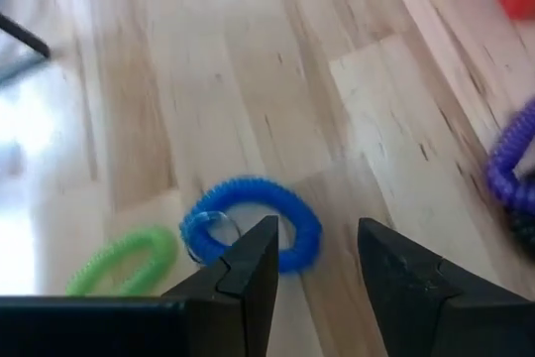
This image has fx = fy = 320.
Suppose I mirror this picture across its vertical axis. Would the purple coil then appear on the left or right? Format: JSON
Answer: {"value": "left"}
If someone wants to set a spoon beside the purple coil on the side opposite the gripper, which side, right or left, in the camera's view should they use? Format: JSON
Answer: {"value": "right"}
